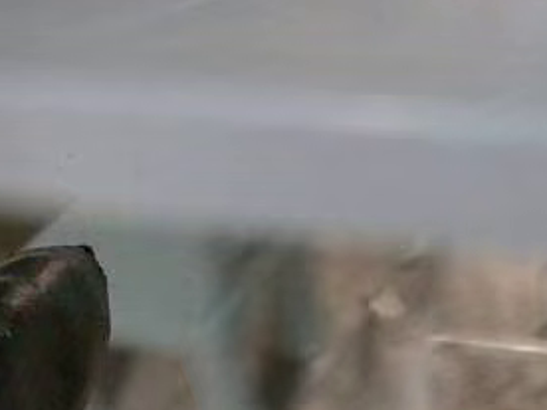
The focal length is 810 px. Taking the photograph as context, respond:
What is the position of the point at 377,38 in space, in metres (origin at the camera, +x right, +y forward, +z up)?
(0.030, 0.239, 0.048)

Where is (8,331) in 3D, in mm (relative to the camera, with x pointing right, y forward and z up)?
(-23, 74, -11)

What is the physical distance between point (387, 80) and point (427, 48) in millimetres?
22

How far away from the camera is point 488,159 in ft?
0.627

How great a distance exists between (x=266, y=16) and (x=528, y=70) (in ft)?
0.297

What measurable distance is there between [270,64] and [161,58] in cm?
3.5

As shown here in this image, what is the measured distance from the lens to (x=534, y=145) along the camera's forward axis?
18.7cm

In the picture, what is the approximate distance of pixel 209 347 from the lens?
764mm

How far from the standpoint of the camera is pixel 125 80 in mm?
236

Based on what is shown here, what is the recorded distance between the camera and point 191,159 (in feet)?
0.718

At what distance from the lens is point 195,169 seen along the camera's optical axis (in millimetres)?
219

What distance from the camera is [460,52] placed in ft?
0.737

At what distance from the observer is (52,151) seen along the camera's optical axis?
9.26 inches

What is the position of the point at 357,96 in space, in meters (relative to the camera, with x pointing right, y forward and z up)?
(0.021, 0.209, 0.027)

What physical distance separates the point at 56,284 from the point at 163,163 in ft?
0.443

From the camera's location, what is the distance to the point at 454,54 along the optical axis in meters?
0.225
